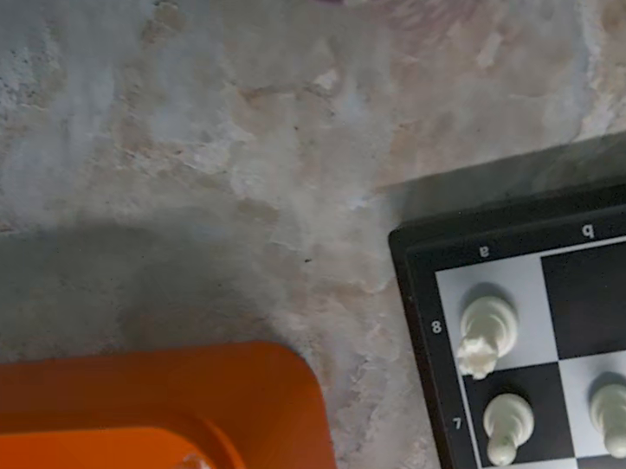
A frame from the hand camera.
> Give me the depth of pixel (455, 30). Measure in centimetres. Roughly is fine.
18cm
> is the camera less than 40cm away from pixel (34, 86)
yes
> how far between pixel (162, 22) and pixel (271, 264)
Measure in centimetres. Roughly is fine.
8cm
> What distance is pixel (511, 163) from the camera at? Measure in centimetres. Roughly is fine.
18cm
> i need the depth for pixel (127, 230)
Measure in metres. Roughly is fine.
0.24m
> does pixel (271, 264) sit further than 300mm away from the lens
no
